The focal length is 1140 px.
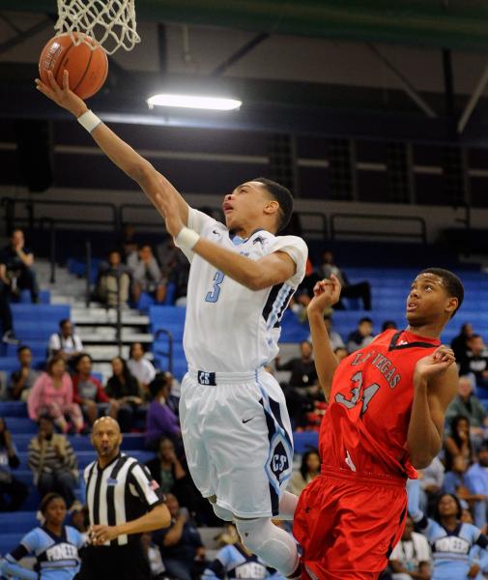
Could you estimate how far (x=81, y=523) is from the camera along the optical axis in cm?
1302

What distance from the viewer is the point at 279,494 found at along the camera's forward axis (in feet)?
19.8

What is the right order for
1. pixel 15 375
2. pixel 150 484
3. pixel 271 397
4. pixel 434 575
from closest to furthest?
1. pixel 271 397
2. pixel 150 484
3. pixel 434 575
4. pixel 15 375

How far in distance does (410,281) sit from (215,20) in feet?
35.6

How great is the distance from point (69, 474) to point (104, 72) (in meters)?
8.57

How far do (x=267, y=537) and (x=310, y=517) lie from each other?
29 cm

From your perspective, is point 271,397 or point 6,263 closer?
point 271,397

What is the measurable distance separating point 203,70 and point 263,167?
313 centimetres

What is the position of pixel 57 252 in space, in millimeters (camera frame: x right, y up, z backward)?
(-3719, 742, -22656)

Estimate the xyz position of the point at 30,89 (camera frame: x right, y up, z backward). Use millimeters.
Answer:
(-3090, 2901, -16438)

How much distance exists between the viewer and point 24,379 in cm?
1606

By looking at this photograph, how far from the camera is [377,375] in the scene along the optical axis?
20.4 feet

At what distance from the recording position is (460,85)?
28.2 meters

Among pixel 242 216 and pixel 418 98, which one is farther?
pixel 418 98

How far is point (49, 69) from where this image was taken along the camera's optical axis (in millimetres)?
5957

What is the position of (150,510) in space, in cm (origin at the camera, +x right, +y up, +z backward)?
(-73, -172, -885)

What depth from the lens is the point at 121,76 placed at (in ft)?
54.1

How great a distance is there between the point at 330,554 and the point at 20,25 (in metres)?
19.6

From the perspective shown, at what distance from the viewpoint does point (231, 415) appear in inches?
231

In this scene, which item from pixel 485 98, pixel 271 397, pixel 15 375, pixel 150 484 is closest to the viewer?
pixel 271 397

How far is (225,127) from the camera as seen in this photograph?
17.6 meters

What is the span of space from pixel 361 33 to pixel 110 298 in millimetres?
6854
